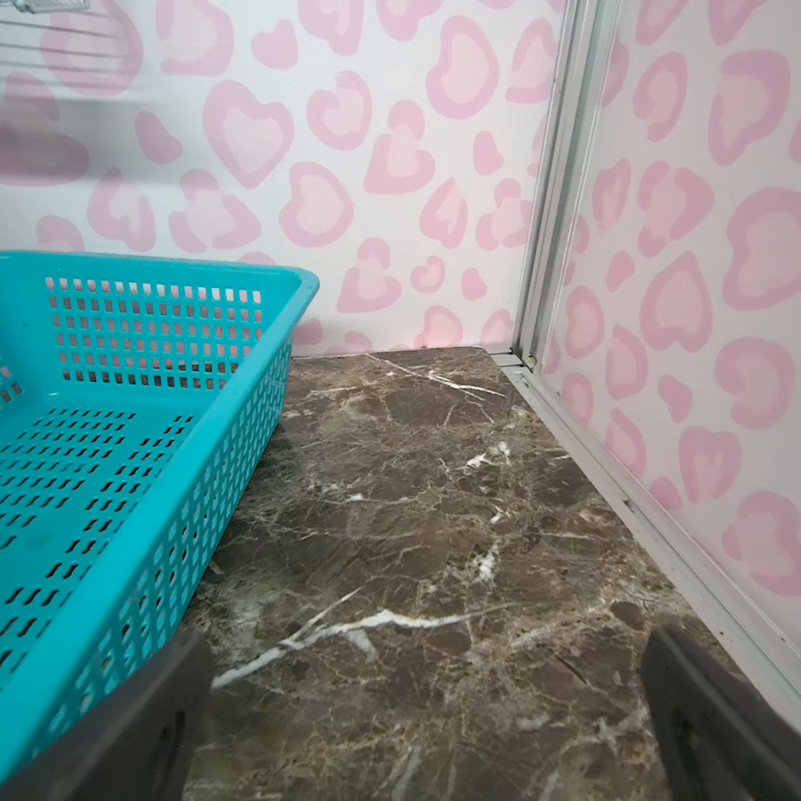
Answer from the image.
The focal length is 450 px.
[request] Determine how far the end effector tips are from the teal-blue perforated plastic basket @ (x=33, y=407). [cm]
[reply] ~40.6 centimetres
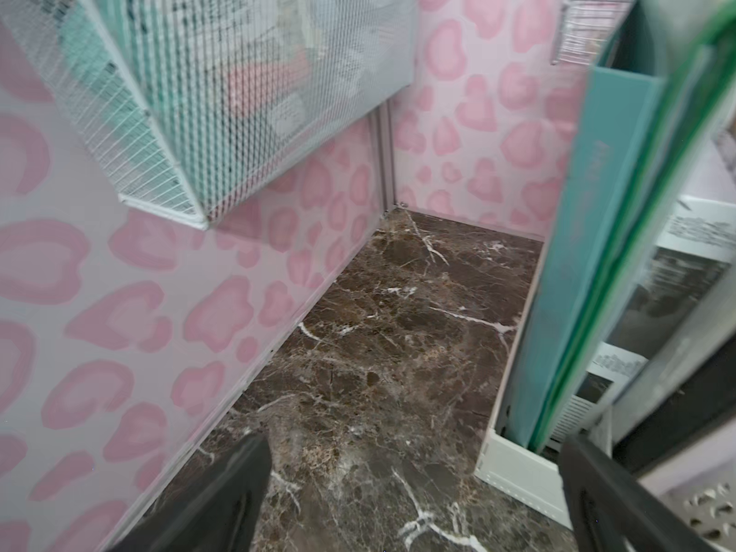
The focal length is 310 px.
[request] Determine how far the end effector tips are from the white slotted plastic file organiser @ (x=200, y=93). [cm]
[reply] ~20.7 centimetres
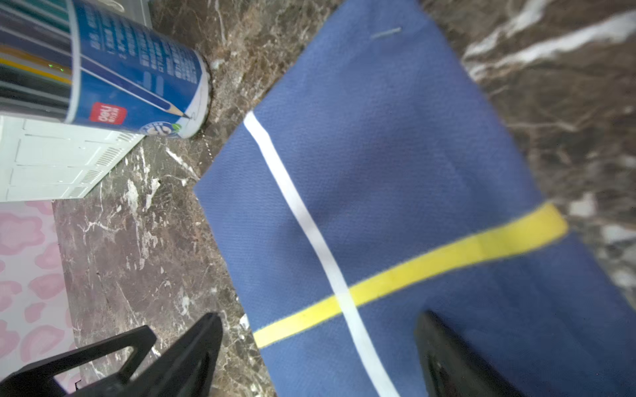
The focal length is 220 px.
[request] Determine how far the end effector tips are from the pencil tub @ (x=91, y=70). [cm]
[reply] ~16.4 centimetres
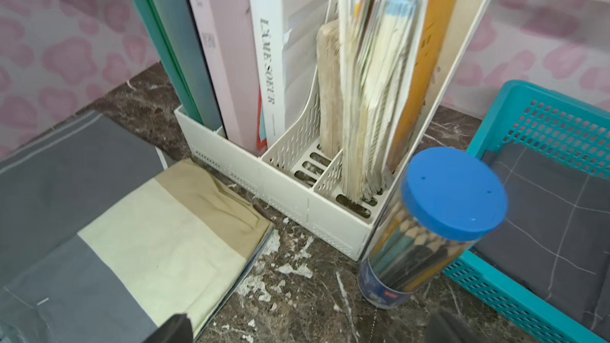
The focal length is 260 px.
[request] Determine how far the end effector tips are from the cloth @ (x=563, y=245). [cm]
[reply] ~40.8 centimetres
